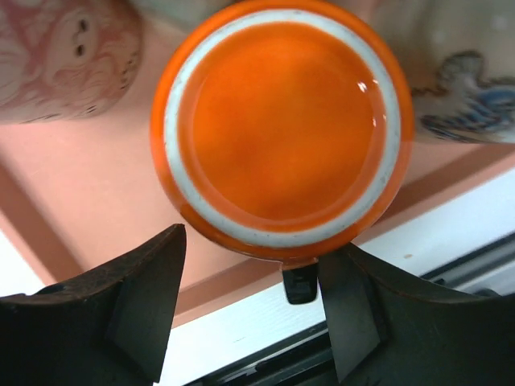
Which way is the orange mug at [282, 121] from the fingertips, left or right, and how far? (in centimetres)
1.2cm right
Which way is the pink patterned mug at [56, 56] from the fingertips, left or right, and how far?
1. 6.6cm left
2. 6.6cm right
1
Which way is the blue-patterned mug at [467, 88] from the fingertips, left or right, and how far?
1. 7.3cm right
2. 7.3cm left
1
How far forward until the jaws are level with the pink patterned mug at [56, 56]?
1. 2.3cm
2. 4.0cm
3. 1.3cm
1
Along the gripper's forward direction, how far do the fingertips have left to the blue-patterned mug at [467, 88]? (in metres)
0.010m
